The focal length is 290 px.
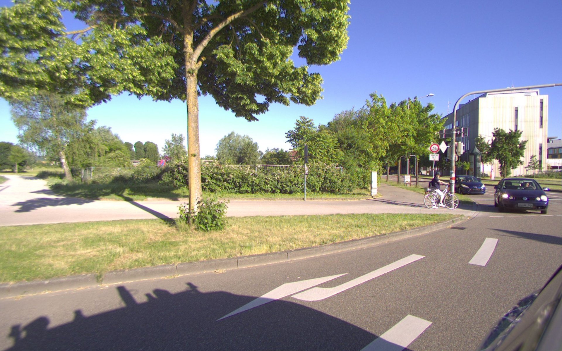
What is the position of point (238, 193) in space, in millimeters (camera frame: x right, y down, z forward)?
(-2216, 1180, 16441)

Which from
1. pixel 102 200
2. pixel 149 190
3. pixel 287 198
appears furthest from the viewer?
pixel 149 190

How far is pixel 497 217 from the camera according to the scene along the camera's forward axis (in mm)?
10655

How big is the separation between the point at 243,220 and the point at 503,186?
12243mm

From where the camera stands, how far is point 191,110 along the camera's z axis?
707cm

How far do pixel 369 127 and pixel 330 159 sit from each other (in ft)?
27.8

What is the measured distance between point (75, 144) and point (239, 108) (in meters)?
28.6

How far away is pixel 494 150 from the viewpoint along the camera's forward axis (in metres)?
60.7

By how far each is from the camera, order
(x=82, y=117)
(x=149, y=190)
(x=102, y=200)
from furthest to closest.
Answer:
(x=82, y=117) > (x=149, y=190) > (x=102, y=200)

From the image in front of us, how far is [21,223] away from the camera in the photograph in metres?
7.72

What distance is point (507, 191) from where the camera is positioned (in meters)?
12.6

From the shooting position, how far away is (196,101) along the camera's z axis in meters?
7.20

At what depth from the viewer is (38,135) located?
27475mm

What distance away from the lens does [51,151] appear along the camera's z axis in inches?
1175

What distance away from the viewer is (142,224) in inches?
304

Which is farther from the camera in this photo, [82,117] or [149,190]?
[82,117]

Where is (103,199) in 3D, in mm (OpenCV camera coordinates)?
(-7703, 1181, 12893)

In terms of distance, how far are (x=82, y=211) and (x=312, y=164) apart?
45.6 ft

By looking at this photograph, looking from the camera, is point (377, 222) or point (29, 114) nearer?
point (377, 222)

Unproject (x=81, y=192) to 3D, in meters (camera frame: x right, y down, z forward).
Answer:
(-9.95, 1.00, 14.78)

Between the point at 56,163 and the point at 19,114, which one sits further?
the point at 56,163

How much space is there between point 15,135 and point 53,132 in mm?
3581

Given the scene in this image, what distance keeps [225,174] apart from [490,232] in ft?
46.4
